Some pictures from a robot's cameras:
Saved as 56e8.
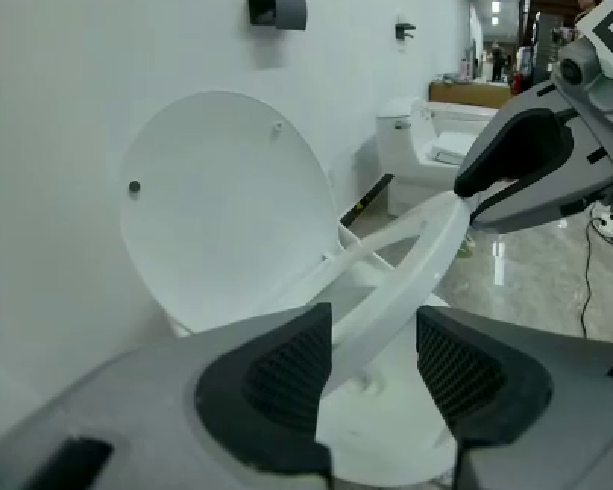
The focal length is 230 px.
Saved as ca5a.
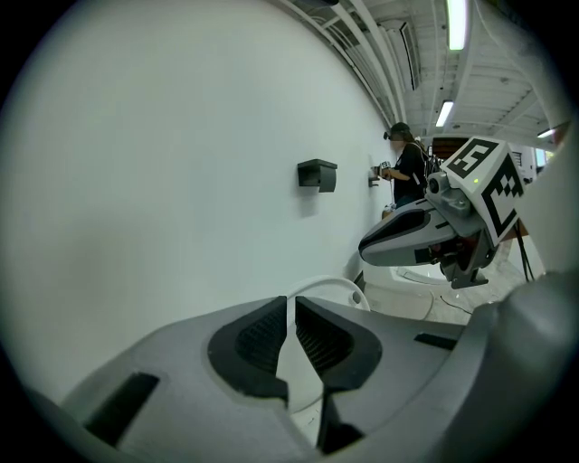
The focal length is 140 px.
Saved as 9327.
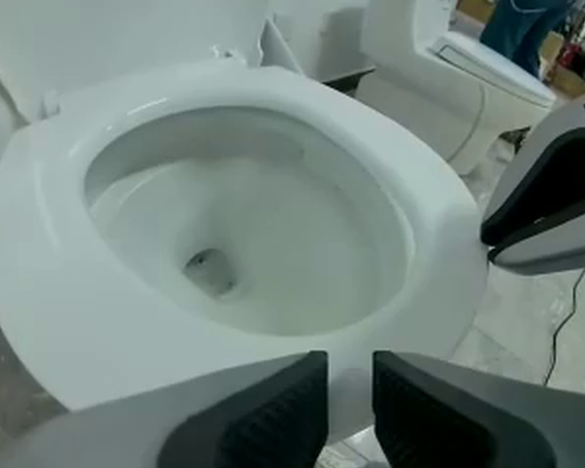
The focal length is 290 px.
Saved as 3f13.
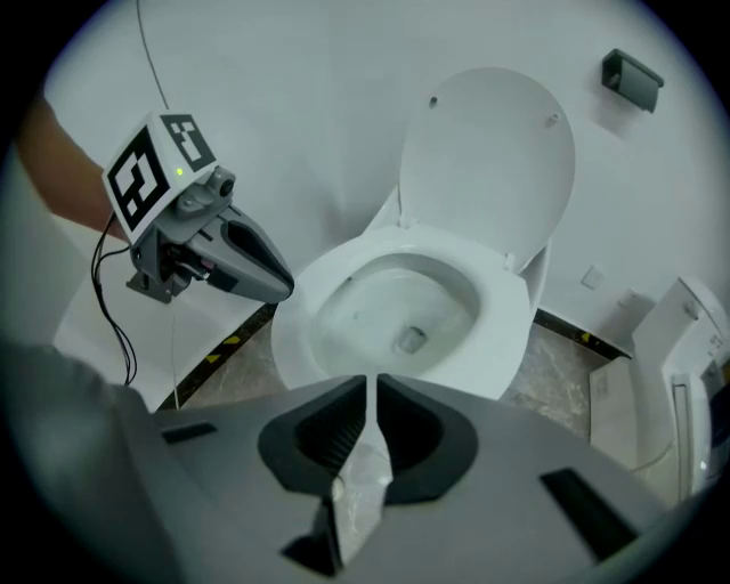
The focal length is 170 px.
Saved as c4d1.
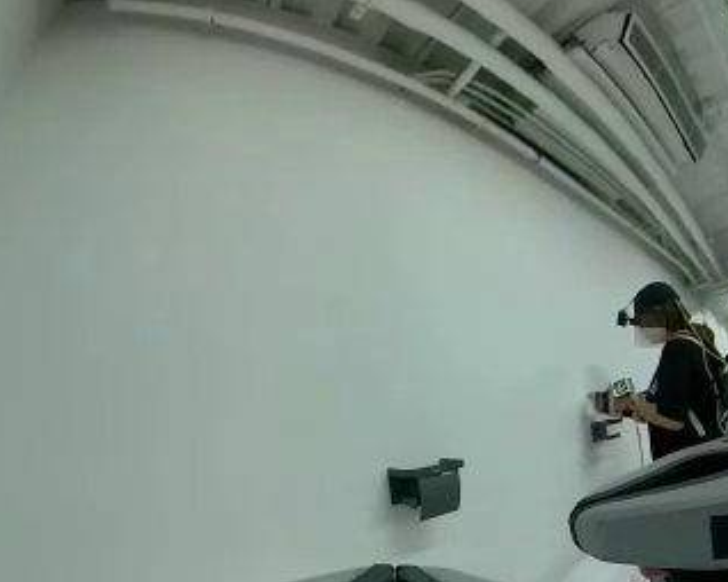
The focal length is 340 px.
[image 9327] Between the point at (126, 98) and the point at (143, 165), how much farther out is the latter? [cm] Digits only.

6

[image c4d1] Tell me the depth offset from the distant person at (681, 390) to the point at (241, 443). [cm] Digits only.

-31

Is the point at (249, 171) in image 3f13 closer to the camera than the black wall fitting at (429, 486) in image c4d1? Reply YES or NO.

YES

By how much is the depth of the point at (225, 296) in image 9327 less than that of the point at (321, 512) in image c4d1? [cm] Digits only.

21

